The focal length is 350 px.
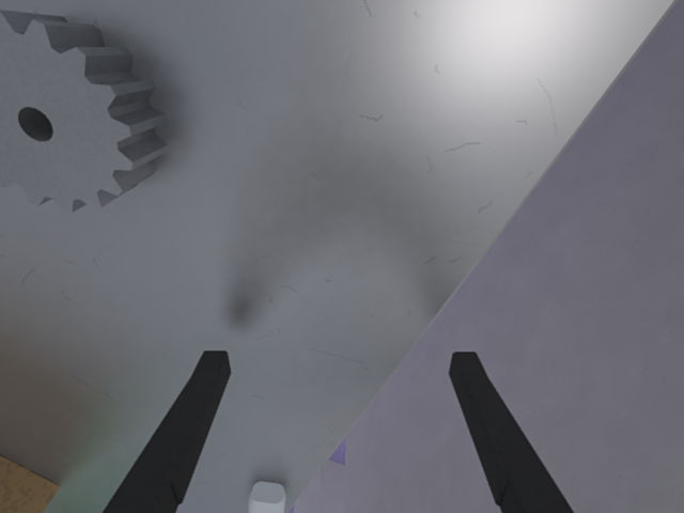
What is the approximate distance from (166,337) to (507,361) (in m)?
0.541

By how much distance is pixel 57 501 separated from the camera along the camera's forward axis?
0.613 ft

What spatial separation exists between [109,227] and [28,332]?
61mm

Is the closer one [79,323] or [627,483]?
[79,323]

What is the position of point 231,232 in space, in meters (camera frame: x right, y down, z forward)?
(-0.031, -0.007, 0.101)

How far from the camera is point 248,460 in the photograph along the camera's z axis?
0.159m

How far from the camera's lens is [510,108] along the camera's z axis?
0.266ft

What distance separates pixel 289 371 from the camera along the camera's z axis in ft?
0.422

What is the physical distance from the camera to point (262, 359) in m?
0.126

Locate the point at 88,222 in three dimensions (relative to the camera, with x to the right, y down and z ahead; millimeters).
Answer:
(-73, -10, 101)

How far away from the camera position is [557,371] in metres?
0.453

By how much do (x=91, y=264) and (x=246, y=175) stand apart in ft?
0.194

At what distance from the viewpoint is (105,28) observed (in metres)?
0.076

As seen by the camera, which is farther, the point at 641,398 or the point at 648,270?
the point at 648,270

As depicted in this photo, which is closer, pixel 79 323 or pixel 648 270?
pixel 79 323

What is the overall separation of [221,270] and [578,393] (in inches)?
18.35

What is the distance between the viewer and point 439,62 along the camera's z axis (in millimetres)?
77

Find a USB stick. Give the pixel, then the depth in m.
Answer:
(266, 498), 0.161 m
